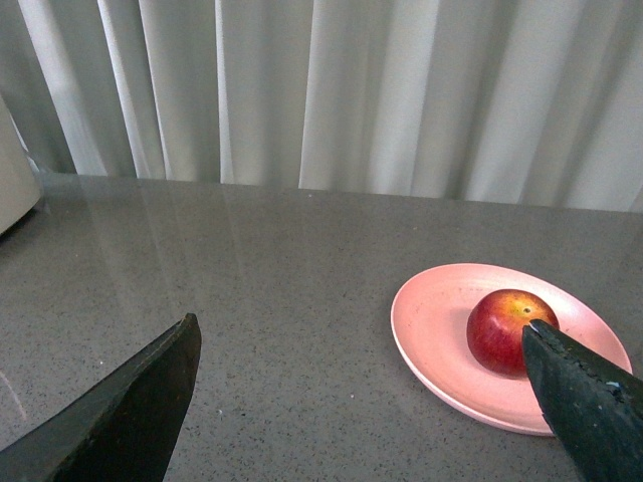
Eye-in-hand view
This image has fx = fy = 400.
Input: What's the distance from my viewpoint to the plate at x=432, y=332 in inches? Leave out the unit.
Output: 16.8
